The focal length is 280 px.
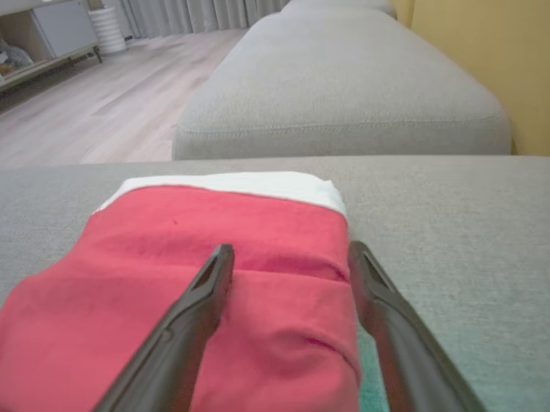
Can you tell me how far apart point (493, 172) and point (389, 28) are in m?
0.72

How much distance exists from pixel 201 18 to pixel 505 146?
359.7 centimetres

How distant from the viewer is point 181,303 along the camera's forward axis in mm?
80

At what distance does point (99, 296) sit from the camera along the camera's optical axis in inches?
4.48

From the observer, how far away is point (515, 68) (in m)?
0.45

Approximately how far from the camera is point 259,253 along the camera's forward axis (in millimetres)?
126

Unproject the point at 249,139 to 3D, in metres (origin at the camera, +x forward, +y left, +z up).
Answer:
(0.445, 0.039, 0.102)

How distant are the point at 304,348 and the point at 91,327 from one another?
8.3 centimetres

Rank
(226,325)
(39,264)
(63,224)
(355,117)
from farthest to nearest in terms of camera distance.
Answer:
(355,117) → (63,224) → (39,264) → (226,325)

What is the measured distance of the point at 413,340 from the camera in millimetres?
64

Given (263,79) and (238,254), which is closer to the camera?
(238,254)

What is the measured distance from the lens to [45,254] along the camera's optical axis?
0.20m

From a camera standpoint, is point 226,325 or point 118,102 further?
point 118,102

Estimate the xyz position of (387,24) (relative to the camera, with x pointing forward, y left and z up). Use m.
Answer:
(0.825, -0.322, 0.520)

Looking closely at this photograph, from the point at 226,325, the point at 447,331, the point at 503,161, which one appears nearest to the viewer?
the point at 226,325

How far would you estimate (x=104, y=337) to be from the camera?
104 millimetres

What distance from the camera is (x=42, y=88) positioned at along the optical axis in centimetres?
216.6

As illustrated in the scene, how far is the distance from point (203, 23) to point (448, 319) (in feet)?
12.56

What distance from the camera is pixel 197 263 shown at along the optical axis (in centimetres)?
12.5

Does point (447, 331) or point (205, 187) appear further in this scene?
point (205, 187)

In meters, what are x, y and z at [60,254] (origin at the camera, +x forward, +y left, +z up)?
(0.194, 0.147, -0.034)

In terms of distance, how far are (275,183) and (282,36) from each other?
74.2 cm

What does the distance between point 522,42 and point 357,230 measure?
508mm
